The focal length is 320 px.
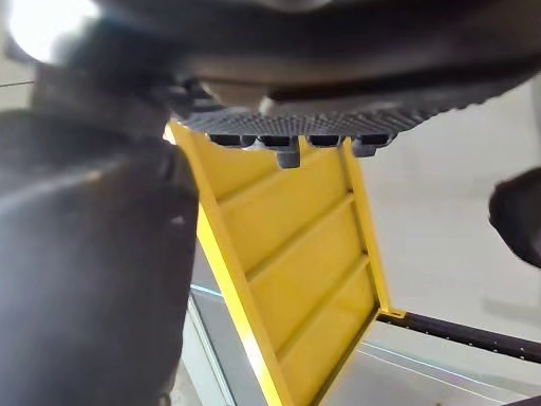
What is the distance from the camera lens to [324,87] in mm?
53

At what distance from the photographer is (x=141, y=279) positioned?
55 millimetres

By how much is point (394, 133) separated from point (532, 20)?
0.040 m

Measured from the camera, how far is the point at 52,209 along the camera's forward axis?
0.046 metres

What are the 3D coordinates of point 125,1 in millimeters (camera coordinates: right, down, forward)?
(-20, -27, 45)

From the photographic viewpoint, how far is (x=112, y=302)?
52 millimetres

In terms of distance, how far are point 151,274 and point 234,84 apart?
0.035 m

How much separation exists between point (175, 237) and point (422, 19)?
2.11 inches

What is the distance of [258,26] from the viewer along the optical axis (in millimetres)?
47

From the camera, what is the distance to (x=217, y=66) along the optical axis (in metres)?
0.051

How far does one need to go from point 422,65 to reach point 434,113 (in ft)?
0.047

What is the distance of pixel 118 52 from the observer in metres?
0.049

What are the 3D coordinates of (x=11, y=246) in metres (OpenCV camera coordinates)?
(-0.035, 0.006, 0.044)

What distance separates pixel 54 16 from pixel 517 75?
7.2 centimetres

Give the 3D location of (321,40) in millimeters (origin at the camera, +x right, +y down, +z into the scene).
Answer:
(8, -24, 48)

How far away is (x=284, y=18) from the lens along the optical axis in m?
0.046

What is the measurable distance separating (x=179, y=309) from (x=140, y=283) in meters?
0.012

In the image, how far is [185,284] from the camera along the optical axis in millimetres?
65
